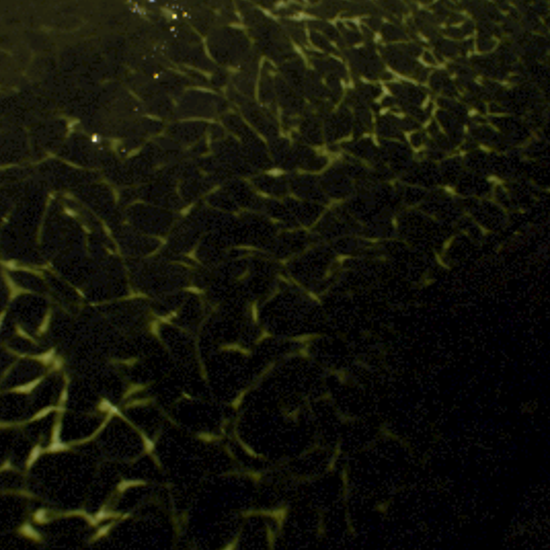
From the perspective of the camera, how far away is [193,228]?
27.6 feet

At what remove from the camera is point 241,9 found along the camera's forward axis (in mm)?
10272

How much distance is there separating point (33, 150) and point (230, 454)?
14.0ft

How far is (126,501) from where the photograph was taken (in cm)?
665

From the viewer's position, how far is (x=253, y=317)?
26.7ft

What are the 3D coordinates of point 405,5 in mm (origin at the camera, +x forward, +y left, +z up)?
(12270, -2510, 5178)

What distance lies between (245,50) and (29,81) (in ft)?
10.8

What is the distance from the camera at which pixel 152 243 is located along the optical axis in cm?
809

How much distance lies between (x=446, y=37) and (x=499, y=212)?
4.15 meters

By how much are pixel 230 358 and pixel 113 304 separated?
4.79ft

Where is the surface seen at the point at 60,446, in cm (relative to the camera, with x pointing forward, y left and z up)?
(673, 212, -170)

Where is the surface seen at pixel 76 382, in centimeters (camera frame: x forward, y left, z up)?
(698, 204, -111)

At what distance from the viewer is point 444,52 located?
1207cm

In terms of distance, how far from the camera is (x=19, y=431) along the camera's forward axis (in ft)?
21.9

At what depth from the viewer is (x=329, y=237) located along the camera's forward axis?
29.9 feet

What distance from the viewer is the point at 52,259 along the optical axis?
7.37m
